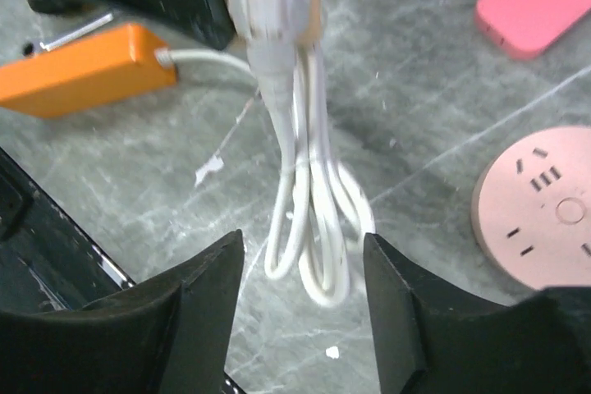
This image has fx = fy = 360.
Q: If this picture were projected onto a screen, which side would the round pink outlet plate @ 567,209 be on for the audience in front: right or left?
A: Right
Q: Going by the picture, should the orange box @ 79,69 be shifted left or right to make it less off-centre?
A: Right
